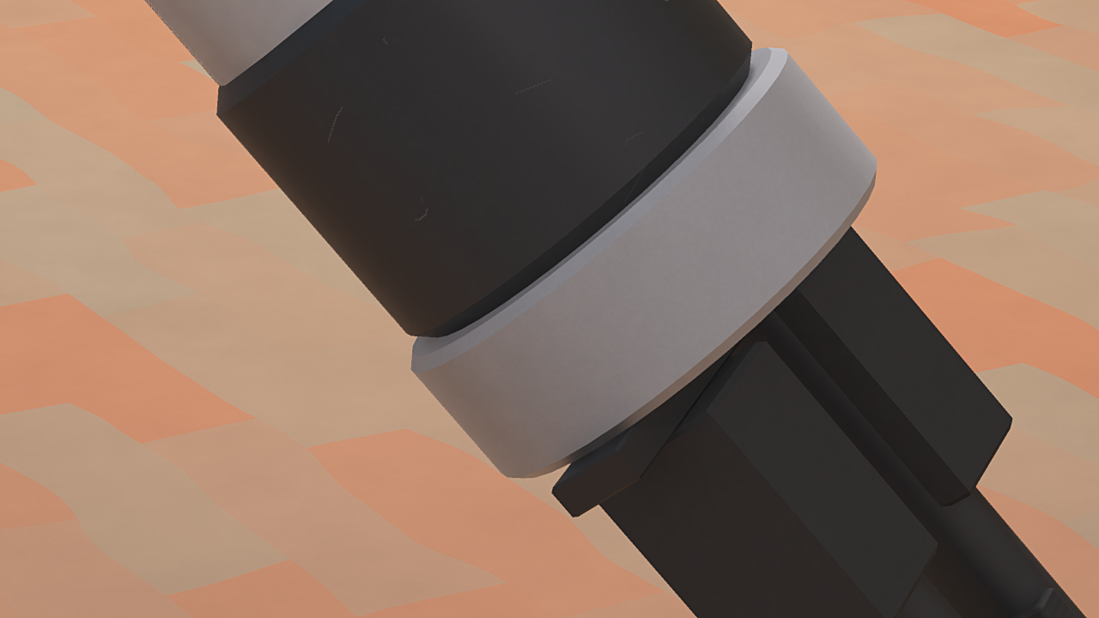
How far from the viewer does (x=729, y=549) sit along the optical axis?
0.54m

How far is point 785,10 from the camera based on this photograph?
163.2 cm

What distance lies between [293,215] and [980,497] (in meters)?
0.80

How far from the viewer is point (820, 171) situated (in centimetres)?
53.2

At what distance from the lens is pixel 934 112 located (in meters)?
1.49

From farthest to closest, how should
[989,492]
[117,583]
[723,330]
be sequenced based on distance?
1. [989,492]
2. [117,583]
3. [723,330]

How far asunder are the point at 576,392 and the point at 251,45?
7.1 cm

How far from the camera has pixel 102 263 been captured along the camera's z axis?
1.29m

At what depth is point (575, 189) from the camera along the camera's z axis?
0.52 m

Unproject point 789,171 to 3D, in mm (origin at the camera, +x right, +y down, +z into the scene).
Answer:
(36, -21, 528)

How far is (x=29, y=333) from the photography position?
1.23 metres

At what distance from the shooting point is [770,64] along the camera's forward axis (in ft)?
1.78

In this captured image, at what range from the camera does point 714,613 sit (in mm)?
549

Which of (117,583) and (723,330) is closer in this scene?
(723,330)

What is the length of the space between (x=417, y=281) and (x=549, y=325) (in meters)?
0.02

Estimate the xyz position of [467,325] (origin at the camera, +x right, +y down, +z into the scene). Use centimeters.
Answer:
(-1.3, 0.3, 53.8)

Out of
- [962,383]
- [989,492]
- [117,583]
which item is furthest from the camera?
[989,492]

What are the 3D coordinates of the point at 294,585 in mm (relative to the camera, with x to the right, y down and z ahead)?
(-75, 82, 1039)

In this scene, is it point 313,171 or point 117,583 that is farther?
point 117,583

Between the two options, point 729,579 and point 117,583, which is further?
point 117,583

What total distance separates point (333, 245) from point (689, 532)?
71 mm

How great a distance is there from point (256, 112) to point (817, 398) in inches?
4.08

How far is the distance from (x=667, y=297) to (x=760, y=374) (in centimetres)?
2.9
